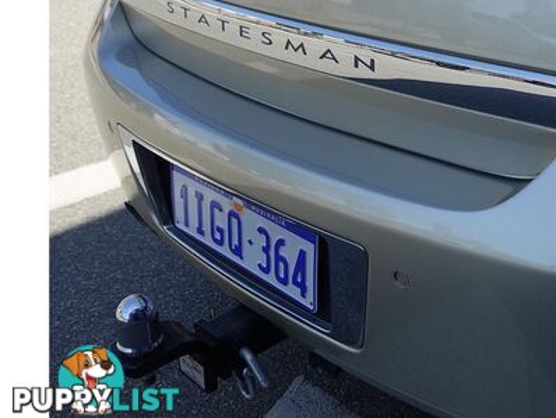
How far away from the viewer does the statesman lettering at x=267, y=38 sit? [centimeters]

Around 185.8 centimeters.

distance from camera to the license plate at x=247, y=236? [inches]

It's about 73.7 inches away.

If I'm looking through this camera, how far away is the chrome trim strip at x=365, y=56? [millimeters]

About 1734 millimeters from the camera.

